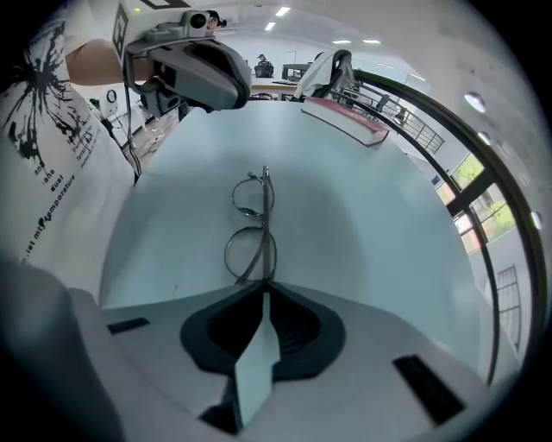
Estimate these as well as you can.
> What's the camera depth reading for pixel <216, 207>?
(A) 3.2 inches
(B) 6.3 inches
B
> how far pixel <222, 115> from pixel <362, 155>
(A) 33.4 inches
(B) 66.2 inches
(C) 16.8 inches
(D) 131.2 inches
C
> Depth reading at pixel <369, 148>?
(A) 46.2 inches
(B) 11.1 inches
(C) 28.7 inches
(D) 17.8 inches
B
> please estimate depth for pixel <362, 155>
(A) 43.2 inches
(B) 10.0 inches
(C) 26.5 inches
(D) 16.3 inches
B
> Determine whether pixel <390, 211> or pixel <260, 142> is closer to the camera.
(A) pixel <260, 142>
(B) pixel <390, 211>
B
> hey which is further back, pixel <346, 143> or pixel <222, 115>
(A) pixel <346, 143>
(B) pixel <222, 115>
B
